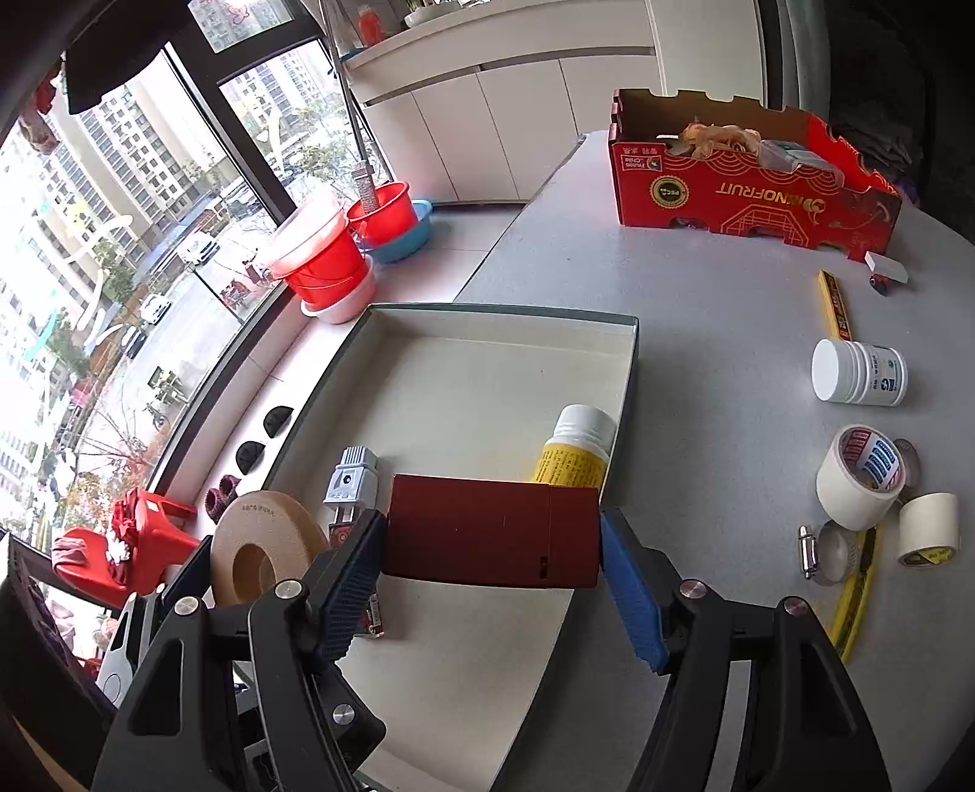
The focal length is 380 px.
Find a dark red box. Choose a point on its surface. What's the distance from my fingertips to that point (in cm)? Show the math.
Where the fingertips would meet: pixel (494, 520), depth ~ 12.9 cm
Dark red box: pixel (490, 530), depth ~ 10.8 cm
Forward = object depth - fingertip depth = 10.8 - 12.9 = -2.1 cm
Right of the fingertips ~ -0.1 cm
Down from the fingertips ~ -0.3 cm
Total distance = sqrt(forward**2 + right**2 + down**2) = sqrt((-2.1)**2 + (-0.1)**2 + (-0.3)**2) = 2.1 cm
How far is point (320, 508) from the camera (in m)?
0.233
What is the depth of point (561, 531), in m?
0.107
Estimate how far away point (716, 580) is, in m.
0.150
